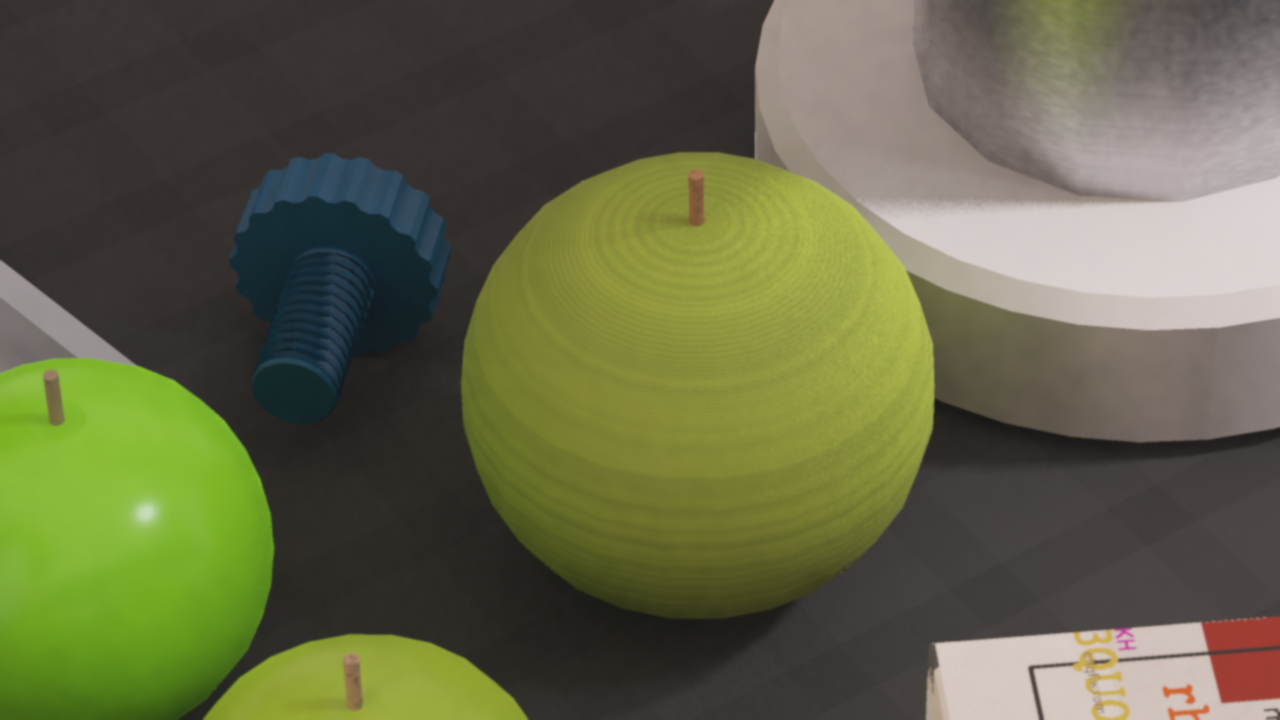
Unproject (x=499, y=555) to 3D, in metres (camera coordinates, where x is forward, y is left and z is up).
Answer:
(0.796, 0.025, -0.034)

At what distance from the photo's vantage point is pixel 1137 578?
79.0 centimetres

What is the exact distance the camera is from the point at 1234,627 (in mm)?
685

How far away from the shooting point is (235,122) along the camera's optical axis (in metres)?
0.883

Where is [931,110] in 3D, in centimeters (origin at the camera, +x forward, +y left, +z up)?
(82.8, -5.3, 4.5)

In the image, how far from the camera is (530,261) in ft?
2.475

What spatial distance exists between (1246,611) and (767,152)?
0.126m

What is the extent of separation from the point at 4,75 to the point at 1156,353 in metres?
0.243

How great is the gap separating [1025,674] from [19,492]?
16.6 centimetres

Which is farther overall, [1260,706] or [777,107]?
[777,107]

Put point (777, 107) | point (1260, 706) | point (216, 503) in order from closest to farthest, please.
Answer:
point (1260, 706)
point (216, 503)
point (777, 107)

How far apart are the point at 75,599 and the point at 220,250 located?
0.145 m

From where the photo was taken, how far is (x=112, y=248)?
2.811 feet

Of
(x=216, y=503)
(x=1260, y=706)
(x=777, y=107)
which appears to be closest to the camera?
(x=1260, y=706)

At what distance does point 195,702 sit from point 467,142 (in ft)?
0.543

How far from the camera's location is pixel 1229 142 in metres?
0.803

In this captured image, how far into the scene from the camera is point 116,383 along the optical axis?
74.4 cm

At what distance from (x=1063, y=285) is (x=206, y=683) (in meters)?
0.166

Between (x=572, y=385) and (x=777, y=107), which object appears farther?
(x=777, y=107)

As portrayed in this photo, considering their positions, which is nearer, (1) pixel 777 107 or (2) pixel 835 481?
(2) pixel 835 481

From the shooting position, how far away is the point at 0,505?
2.384ft

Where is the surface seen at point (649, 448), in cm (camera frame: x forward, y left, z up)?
(73.5, -0.2, -1.4)

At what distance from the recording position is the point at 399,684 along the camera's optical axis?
27.49 inches
